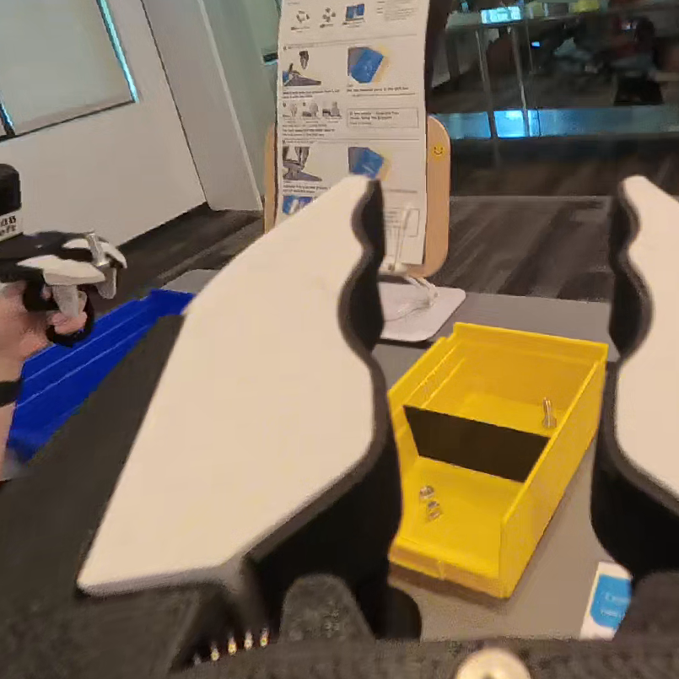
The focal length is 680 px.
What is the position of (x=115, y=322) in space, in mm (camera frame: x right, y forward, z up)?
(-332, 1206, 47)

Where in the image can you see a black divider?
[473, 441]

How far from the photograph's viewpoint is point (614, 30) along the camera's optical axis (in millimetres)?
3820

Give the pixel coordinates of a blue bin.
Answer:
(88, 366)

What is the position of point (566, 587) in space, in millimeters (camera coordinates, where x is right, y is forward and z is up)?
(215, 641, -221)

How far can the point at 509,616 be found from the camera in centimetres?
63.9

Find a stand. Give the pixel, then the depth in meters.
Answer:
(438, 196), 0.943 meters

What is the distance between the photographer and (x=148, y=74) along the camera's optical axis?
4.034 m

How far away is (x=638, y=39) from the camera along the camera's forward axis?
12.092 feet

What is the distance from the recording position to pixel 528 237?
3008 millimetres

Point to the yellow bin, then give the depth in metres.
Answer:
(517, 336), 0.829 metres

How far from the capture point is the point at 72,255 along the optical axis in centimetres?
77.4

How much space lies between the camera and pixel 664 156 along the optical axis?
348.3cm

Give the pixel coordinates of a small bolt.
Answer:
[547, 412]

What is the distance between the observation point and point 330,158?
41.03 inches
